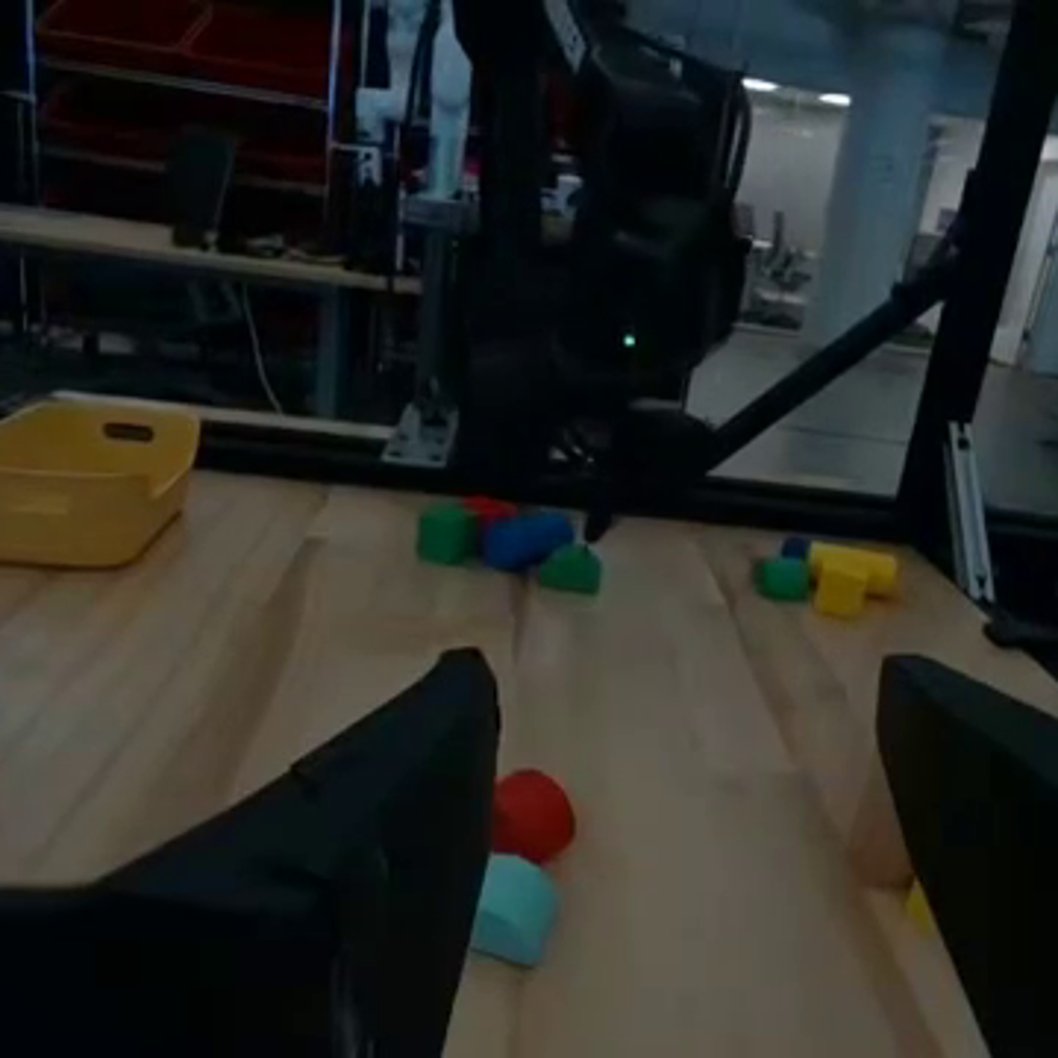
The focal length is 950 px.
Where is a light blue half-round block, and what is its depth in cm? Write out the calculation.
Location: (515, 912)
Opposite edges: (504, 958), (528, 861)
Span in the image = sqrt((528 - 504)^2 + (958 - 861)^2) = 100 px
Physical span ≈ 3.2 cm
Depth = focal length * physical span / span in the image = 950 * 3.2 / 100 = 30.4 cm
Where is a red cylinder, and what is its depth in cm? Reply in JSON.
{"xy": [536, 827], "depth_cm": 36.2}
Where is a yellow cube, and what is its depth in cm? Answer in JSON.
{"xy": [841, 574], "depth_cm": 64.7}
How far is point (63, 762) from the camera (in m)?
0.38
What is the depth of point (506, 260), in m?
0.66
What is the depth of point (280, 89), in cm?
335.6
